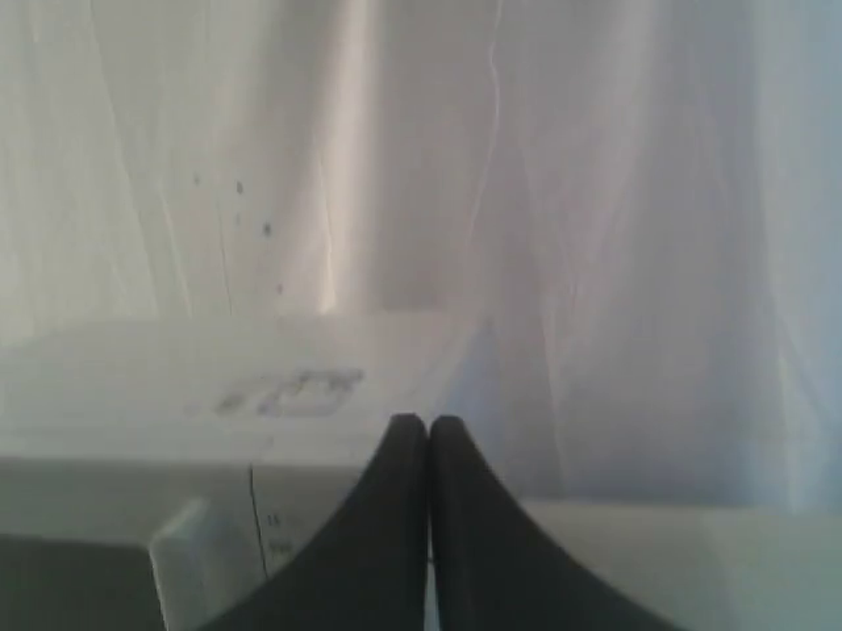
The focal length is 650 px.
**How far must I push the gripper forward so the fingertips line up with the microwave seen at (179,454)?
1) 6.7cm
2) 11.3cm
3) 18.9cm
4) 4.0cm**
3

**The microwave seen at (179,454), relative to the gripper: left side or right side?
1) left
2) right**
1

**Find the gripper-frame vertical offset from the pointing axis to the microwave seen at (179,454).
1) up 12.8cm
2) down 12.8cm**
2

